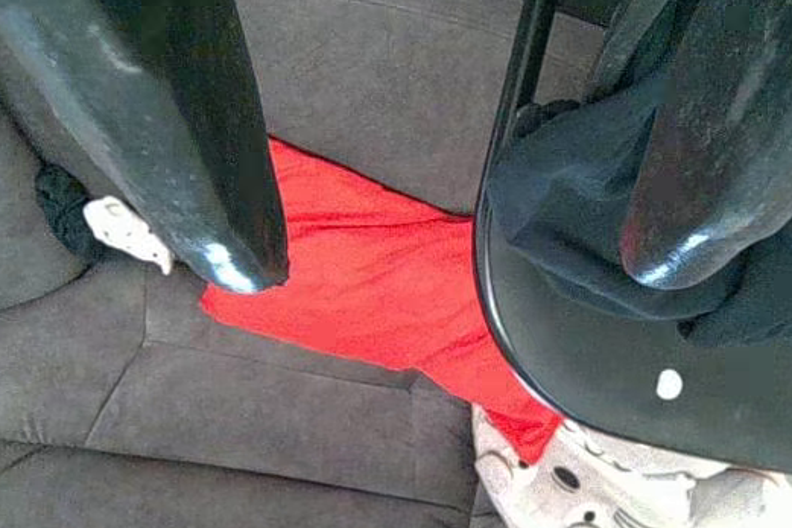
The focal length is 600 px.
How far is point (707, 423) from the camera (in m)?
0.42
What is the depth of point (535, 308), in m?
0.39
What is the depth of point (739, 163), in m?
0.07
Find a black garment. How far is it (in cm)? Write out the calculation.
Location: (60, 194)
Opposite edges: (48, 224), (82, 207)
Apparent size = √((82 - 48)² + (224 - 207)²) = 38 px
True size ≈ 4.9 cm
Distance from the camera = focal length × true size / apparent size = 600 × 4.9 / 38 = 77.4 cm
